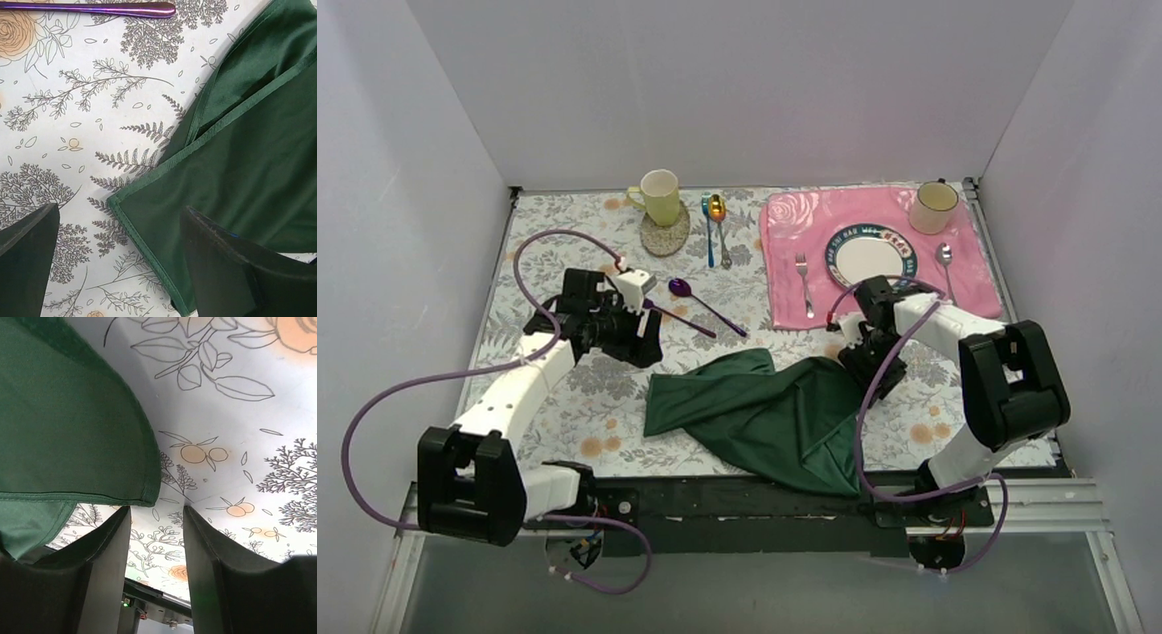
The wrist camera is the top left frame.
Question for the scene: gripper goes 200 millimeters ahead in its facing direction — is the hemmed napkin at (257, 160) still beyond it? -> no
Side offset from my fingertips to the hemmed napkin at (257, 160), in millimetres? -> right 114
